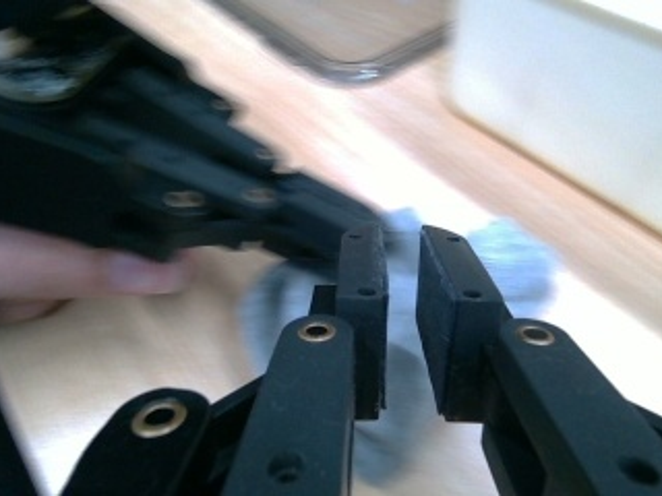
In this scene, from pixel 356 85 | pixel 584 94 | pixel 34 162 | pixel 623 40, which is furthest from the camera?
pixel 356 85

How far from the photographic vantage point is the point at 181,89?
0.142 metres

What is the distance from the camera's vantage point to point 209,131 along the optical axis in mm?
132

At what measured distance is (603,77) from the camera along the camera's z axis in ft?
0.509

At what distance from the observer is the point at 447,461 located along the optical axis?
133mm

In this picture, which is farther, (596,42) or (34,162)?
(596,42)

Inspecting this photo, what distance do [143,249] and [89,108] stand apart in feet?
0.129

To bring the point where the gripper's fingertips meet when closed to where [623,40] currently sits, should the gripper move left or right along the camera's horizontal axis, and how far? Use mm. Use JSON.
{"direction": "right", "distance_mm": 81}

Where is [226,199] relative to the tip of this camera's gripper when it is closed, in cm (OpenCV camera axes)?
(-4.5, -2.0, 1.3)

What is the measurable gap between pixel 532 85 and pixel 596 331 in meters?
0.102

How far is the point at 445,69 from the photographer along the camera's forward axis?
10.10 inches

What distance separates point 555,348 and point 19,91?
121mm

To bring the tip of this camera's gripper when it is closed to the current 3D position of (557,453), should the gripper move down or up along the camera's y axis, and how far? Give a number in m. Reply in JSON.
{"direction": "down", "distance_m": 0.016}

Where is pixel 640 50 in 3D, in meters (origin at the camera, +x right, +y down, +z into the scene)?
(0.102, -0.065, 0.140)

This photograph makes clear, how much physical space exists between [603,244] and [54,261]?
0.639ft

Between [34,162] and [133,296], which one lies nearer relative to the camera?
[34,162]

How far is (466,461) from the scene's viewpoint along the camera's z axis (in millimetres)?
133

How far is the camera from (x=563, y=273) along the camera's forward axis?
17.0 centimetres

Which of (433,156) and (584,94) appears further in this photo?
(433,156)

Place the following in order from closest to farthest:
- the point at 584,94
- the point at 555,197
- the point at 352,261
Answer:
the point at 352,261 → the point at 584,94 → the point at 555,197

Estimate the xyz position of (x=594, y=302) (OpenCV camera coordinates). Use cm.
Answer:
(9.9, 2.1, 16.1)

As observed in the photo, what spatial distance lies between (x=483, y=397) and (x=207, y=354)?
11.1cm

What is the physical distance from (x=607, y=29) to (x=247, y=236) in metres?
0.137

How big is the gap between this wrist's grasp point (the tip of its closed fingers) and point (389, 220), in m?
0.033

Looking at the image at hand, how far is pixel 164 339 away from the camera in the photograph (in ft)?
0.539

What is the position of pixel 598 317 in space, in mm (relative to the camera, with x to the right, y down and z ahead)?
(98, 26, 158)

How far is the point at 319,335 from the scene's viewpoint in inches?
2.69
